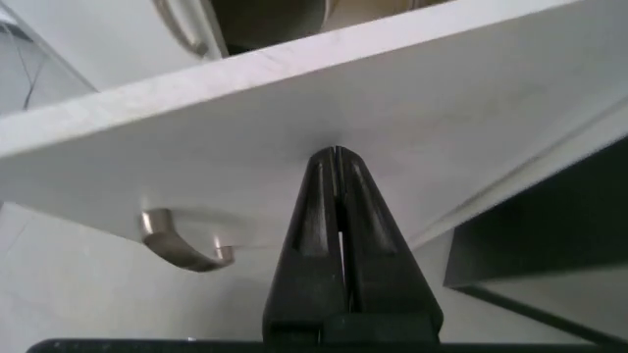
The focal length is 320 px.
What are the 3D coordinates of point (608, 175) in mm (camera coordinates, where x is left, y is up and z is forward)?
(-373, 0, 399)

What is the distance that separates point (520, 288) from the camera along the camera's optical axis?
576 millimetres

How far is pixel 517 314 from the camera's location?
0.826m

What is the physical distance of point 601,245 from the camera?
14.80 inches

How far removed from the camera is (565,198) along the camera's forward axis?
0.463 meters

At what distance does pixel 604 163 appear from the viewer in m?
0.412

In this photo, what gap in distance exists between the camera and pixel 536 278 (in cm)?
48.5

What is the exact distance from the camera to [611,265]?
1.161 feet

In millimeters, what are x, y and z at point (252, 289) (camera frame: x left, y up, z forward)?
(161, -313, 872)

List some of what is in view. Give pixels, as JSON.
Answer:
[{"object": "curved metal door handle", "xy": [186, 252]}]

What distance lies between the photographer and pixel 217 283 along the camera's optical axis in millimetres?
879
